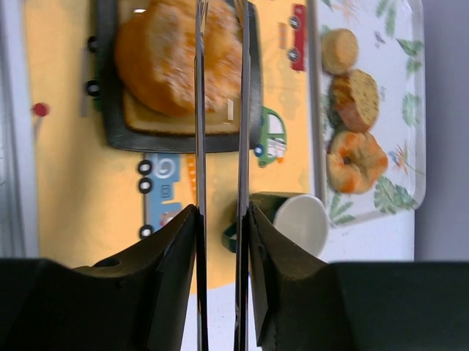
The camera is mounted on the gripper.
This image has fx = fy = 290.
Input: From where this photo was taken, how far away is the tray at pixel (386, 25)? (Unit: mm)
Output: 547 mm
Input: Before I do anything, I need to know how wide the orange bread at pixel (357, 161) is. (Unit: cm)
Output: 10.2 cm
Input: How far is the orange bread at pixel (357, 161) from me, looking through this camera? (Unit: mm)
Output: 475 mm
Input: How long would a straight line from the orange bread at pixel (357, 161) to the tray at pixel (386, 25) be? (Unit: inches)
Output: 11.4 in
